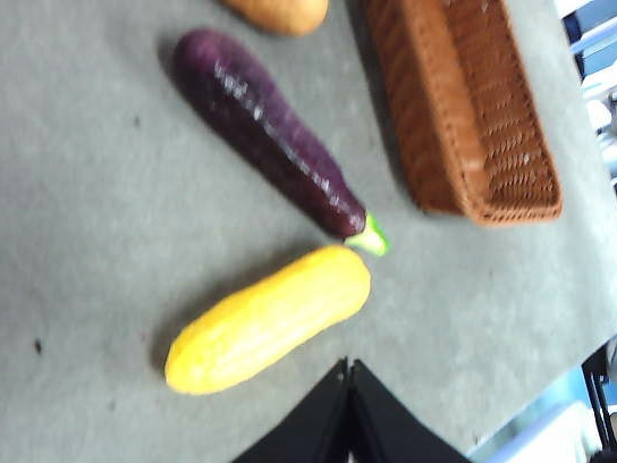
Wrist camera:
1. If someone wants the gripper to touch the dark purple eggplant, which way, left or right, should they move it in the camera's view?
Left.
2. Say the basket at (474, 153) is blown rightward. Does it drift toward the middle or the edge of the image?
The edge.
